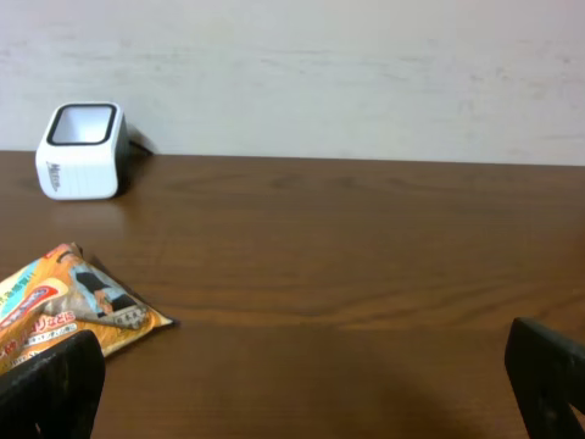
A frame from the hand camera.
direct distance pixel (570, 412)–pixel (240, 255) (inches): 13.1
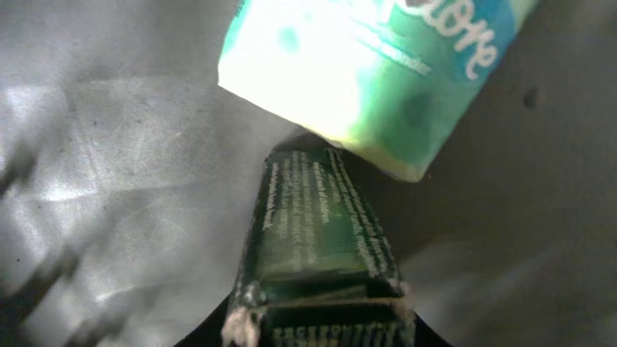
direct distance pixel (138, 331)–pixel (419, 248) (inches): 4.3
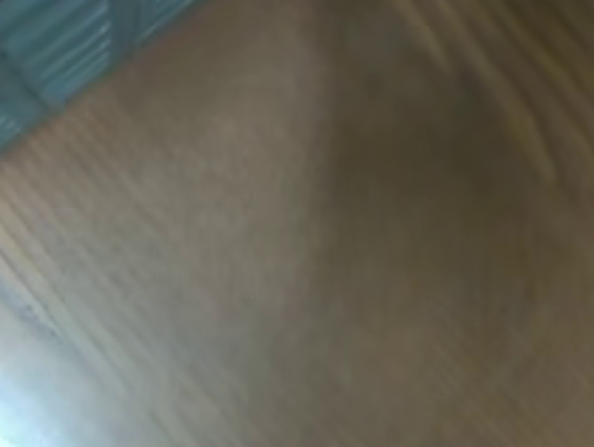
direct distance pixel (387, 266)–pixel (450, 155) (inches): 2.0
